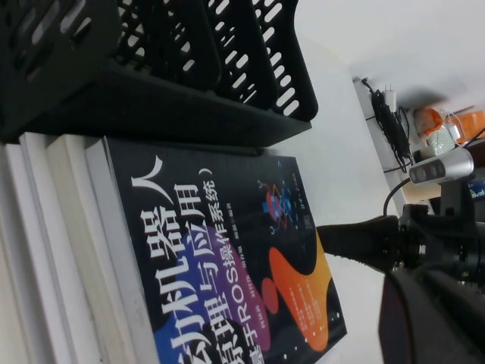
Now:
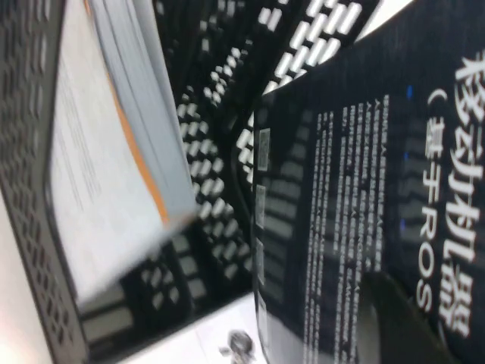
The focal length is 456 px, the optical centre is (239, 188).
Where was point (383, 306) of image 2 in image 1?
on the gripper
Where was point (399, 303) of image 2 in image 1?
on the gripper
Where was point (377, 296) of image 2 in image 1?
on the gripper
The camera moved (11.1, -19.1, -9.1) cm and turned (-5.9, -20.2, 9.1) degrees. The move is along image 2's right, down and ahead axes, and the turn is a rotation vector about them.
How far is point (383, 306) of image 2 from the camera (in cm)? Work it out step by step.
Match in image 1: it moves with the camera, so can't triangulate
Depth ≈ 9.1 cm
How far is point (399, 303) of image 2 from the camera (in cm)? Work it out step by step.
Match in image 1: it moves with the camera, so can't triangulate
Depth ≈ 9.2 cm
